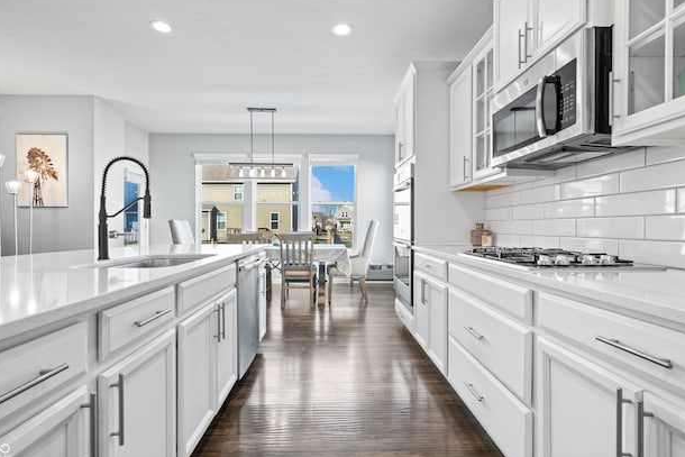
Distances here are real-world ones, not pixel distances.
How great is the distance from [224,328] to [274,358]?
106cm

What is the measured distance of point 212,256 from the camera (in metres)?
1.95

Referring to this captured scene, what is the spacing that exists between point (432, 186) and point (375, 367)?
1.53m

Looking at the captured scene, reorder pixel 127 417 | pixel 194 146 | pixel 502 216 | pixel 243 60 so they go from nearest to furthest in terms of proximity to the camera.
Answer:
pixel 127 417, pixel 502 216, pixel 243 60, pixel 194 146

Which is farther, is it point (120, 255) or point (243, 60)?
point (243, 60)

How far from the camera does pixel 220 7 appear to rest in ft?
8.54

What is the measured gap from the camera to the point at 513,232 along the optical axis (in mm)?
2606

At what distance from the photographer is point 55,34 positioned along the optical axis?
9.84 ft

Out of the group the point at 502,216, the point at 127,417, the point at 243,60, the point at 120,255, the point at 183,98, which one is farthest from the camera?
the point at 183,98

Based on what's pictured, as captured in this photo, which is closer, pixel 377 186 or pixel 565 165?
pixel 565 165

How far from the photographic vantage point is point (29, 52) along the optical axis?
334cm

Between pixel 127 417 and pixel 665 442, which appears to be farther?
pixel 127 417

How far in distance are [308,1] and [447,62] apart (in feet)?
4.21

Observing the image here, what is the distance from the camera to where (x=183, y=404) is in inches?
53.1

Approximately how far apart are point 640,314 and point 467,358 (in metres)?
1.12

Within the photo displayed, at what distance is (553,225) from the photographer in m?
2.15

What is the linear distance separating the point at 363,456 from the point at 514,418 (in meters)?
0.68

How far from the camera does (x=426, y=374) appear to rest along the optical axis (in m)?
2.52

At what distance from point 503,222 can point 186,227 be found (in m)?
4.28

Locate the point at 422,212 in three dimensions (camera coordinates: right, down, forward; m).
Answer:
(0.68, -0.13, 3.09)

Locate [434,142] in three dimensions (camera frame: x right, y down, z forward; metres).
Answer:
(0.78, -0.74, 3.11)

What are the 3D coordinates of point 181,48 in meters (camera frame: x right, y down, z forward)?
(-1.44, -1.60, 3.23)

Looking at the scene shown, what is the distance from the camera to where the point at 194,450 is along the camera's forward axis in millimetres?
1668
